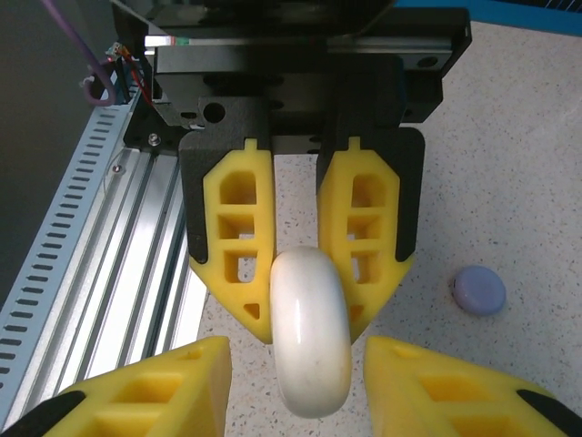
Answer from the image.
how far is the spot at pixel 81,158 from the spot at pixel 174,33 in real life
about 34.6 cm

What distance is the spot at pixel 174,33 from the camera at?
about 9.7 cm

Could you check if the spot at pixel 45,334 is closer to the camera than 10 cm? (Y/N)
N

